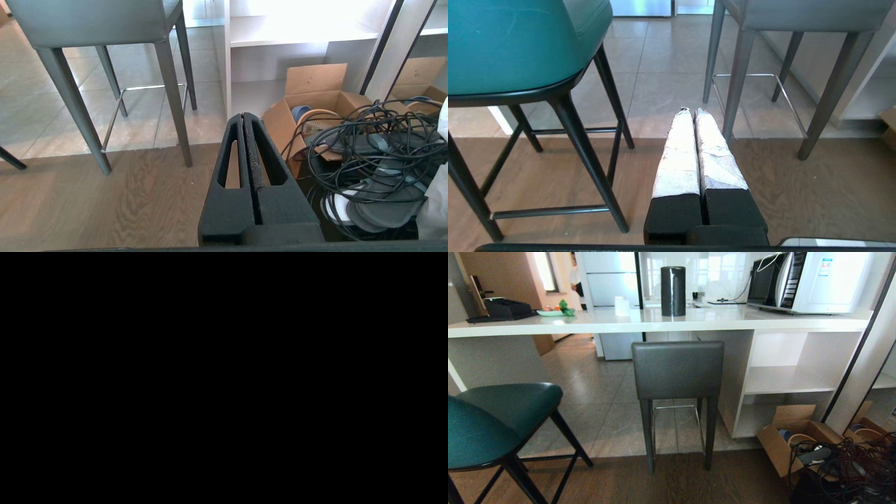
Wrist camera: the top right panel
The teal stool at [517, 45] vs point [848, 134]: is the first one nearer the camera?
Answer:
Yes.
How much farther from the camera is point [457, 215] than point [574, 112] (centimetres)?
Answer:
32.1 centimetres.
Guess how far point [607, 99] is from the lens. Report lengths in centimetres.
Answer:
127.8 centimetres.
Point [816, 128] and point [780, 111]: which is further from the camera?
Answer:
Point [780, 111].
Is point [588, 26] less than 100 centimetres away from where the picture was taken?
Answer:
Yes.
How far is the teal stool at [517, 45] from point [588, 26] (centimetres)?
Answer:
16.3 centimetres.
